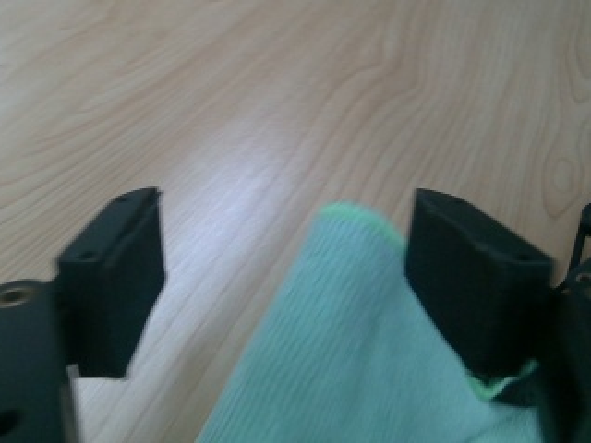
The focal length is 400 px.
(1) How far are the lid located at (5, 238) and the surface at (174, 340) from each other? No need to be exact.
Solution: I'd need a view that shows the lid, and this one doesn't.
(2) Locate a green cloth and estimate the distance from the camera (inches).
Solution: (359, 353), 6 inches
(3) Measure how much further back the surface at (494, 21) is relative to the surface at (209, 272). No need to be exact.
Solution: 5 inches more distance.
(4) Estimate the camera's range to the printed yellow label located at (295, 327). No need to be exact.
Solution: I'd need a view that shows the printed yellow label, and this one doesn't.
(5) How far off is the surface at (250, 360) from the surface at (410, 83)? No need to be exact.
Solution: It's about 7 inches.
